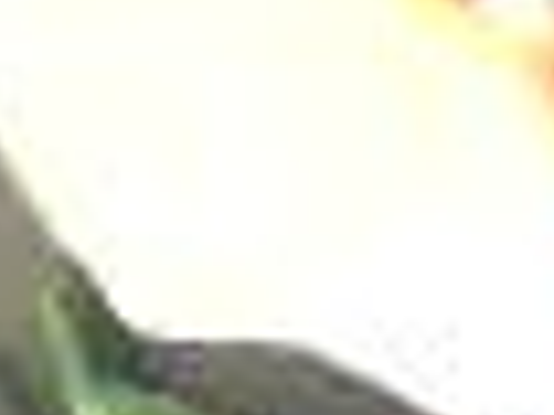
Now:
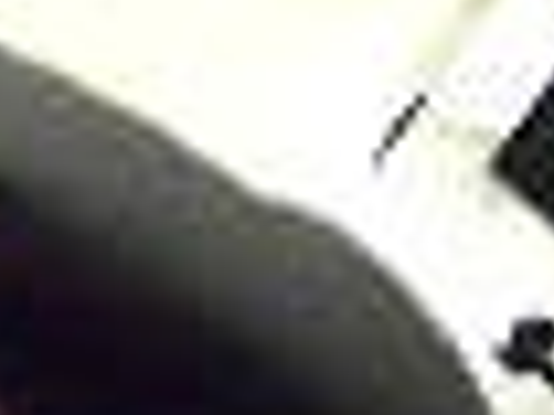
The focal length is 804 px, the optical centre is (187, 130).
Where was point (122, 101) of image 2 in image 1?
[410, 395]
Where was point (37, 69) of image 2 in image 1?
[355, 373]
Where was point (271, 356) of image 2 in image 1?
out of view
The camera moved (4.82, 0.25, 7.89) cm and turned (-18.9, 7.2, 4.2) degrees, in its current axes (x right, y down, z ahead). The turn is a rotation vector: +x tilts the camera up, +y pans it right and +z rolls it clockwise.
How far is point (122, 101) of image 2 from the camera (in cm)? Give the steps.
In image 1: (410, 395)
Lens distortion: too large to triangulate
Depth by eye: about 14.2 cm
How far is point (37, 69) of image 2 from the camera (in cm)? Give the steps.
In image 1: (355, 373)
Lens distortion: too large to triangulate
Depth by eye: about 14.9 cm
